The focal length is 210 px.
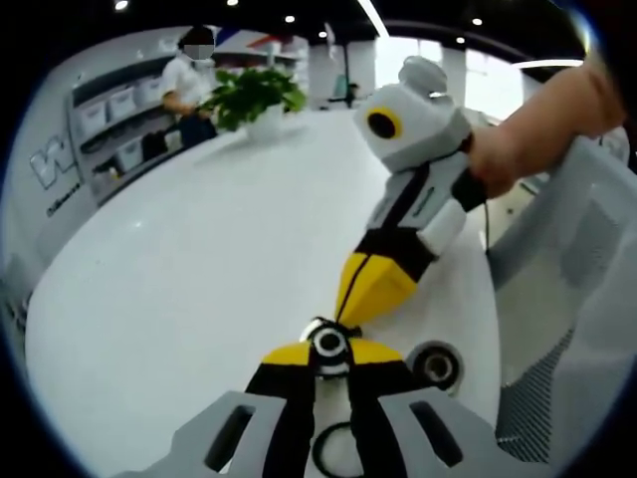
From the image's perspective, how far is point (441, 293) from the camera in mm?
165

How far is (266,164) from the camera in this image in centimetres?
45.1

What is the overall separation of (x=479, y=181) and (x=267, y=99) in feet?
2.140

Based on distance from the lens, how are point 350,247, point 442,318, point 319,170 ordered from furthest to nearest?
point 319,170 → point 350,247 → point 442,318

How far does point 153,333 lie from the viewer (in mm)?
145

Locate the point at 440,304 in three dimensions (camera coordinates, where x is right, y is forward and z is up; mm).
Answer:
(98, 157, -50)

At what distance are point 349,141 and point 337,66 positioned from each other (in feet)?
14.114

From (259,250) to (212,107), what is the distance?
0.653 meters

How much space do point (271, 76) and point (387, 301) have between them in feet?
2.356

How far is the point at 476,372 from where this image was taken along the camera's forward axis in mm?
106

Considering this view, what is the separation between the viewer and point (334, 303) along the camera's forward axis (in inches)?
6.66

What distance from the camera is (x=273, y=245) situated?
0.757 ft

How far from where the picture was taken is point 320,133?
668 millimetres

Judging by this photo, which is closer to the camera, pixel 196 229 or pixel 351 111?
pixel 196 229

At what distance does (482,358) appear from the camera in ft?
0.370

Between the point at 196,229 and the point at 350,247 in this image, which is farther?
the point at 196,229

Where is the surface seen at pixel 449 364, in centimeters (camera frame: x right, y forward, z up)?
(7.8, 10.1, -7.5)

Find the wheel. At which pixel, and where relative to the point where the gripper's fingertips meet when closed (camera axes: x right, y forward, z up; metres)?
(327, 342), offset (-0.002, 0.013, -0.004)
